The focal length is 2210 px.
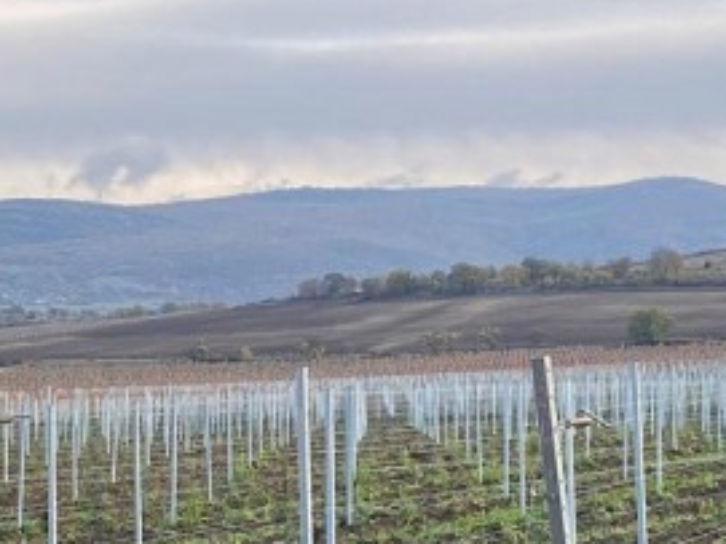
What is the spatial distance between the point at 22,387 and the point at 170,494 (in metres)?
27.2

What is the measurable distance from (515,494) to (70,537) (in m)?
6.39

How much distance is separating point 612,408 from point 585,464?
44.7 feet

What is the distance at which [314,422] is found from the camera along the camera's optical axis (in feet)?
141

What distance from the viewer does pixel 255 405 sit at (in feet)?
143

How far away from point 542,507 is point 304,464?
39.4 feet

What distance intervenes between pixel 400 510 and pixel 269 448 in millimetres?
15122

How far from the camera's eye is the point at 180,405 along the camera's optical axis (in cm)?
4823

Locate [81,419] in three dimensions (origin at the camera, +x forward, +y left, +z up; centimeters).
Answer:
(4298, 549, -288)

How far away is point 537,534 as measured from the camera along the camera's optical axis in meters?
22.7

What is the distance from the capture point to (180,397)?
48.9 m

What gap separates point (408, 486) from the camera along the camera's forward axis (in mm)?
30885

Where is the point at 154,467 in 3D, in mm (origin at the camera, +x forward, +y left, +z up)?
(36733, 3485, -3262)

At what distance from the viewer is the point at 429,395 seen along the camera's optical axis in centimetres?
4935

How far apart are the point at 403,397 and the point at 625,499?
32.9m

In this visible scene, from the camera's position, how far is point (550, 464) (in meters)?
8.99

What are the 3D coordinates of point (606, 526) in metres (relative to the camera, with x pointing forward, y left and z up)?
(23.79, -2.62, -2.74)

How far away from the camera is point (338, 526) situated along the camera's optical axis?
82.9ft
